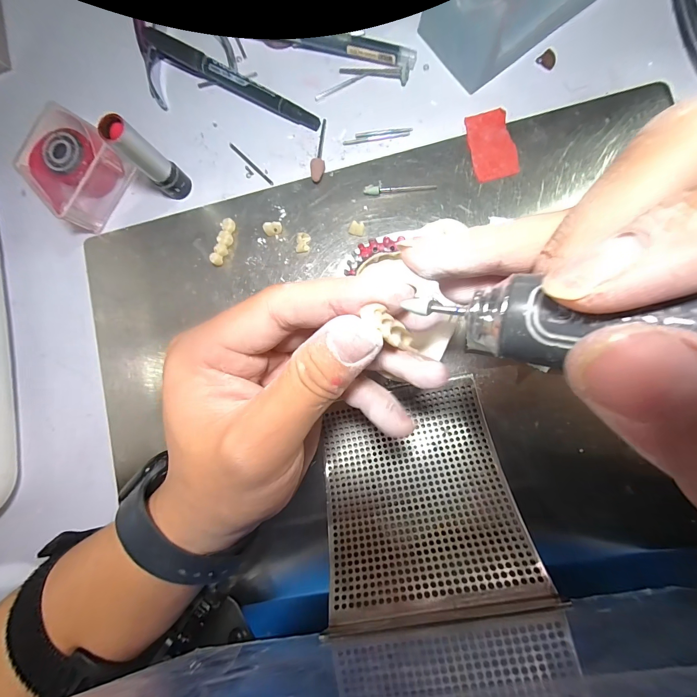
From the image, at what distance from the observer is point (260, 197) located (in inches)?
8.89

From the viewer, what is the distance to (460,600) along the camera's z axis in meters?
0.141

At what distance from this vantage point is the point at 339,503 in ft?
0.606

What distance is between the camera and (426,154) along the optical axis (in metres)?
0.213

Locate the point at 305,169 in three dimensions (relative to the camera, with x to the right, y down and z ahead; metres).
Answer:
(-0.030, -0.123, 0.223)

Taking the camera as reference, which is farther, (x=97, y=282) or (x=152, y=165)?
(x=97, y=282)

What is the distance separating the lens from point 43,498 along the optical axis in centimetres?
23.8

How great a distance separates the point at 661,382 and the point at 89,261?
12.39 inches

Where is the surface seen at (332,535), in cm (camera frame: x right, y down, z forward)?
(-0.9, 10.1, 17.5)

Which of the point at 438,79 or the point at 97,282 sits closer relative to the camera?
the point at 438,79

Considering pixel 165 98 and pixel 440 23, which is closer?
pixel 440 23

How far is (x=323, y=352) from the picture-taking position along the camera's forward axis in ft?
0.369

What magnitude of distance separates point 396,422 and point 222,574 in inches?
4.55

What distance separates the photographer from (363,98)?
22.0 cm

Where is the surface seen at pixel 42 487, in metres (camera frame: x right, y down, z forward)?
(-0.224, 0.102, 0.237)

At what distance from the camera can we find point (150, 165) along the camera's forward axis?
20.1 centimetres

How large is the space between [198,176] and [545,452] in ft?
0.903

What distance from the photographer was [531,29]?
201 millimetres

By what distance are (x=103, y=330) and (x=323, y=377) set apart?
0.210 meters

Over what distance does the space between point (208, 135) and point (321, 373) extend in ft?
0.727
